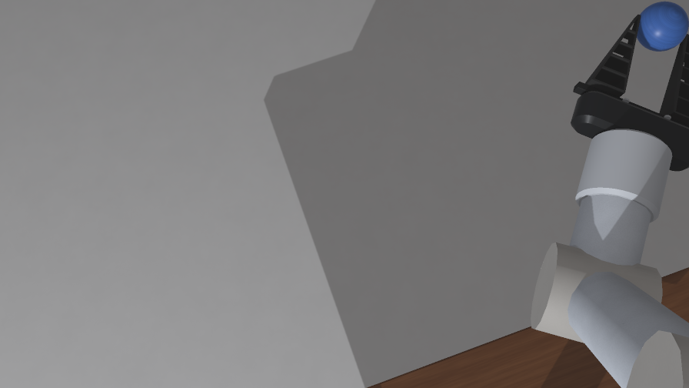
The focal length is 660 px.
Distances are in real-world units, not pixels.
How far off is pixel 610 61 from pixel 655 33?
0.044 meters

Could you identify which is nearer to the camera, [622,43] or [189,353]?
[622,43]

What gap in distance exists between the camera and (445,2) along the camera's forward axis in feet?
5.515

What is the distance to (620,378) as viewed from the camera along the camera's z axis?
0.333 meters

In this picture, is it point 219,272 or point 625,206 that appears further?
point 219,272

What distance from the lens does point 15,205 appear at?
1.538m

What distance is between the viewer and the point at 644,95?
156.0 centimetres

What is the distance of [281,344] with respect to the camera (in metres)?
1.392

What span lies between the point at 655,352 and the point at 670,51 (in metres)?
1.536

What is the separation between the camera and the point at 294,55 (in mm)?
1646

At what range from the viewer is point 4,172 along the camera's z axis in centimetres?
156.9

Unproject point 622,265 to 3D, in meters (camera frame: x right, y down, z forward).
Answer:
(0.188, 0.049, 0.443)

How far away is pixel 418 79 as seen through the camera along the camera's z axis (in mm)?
1605

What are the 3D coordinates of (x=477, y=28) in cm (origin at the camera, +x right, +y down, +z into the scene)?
(33.5, -41.4, 164.8)

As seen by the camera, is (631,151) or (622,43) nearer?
(631,151)

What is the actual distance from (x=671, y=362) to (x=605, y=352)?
98 millimetres

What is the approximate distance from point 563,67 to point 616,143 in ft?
3.943
